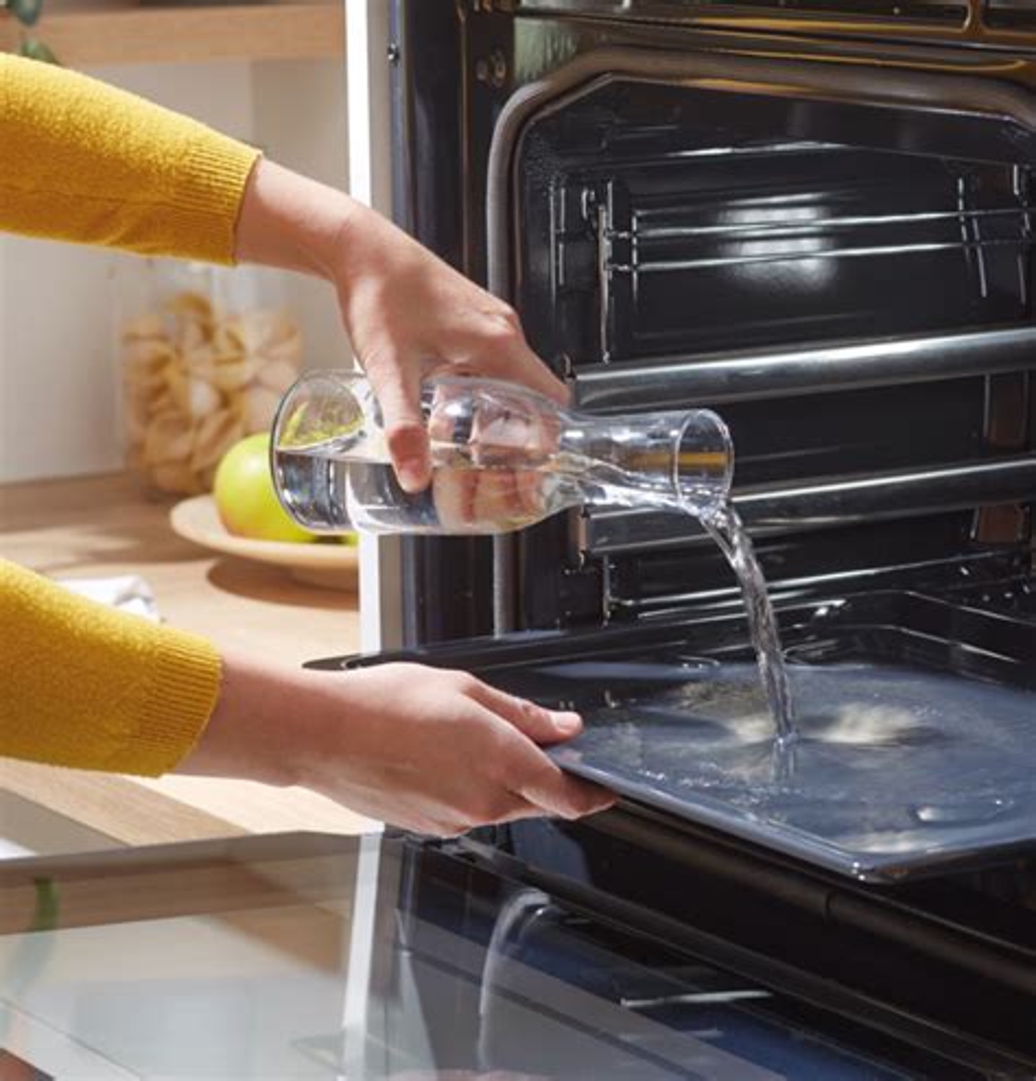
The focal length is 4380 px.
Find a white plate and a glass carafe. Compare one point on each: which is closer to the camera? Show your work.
White plate: at (276, 553), depth ≈ 304.9 cm
Glass carafe: at (486, 459), depth ≈ 223.4 cm
Comparison: 223.4 < 304.9
Answer: glass carafe
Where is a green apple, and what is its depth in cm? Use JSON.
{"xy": [252, 494], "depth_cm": 312.5}
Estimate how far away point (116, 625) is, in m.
2.06
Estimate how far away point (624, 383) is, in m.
2.30
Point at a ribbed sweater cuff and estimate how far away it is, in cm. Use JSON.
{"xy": [173, 706], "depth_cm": 204.5}
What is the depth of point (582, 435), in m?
2.21
